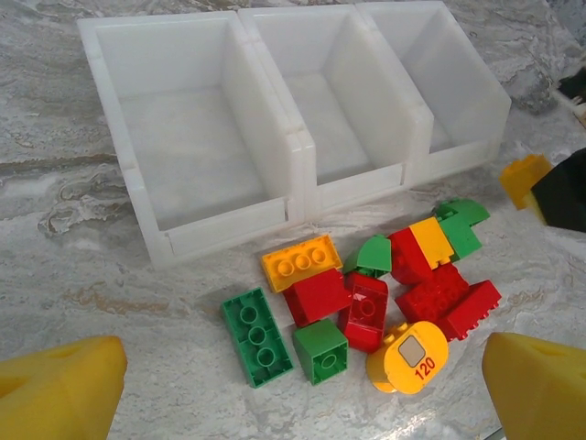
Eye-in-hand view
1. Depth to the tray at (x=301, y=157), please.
26.4 cm.
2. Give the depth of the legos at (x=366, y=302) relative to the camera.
29.4 cm.
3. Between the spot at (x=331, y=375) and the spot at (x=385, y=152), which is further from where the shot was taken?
The spot at (x=385, y=152).
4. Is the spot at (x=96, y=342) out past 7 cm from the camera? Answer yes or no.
Yes.
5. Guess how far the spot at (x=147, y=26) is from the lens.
26.6 cm.
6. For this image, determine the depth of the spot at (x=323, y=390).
27.6 cm.
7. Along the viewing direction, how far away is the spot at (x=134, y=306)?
26.2 cm.
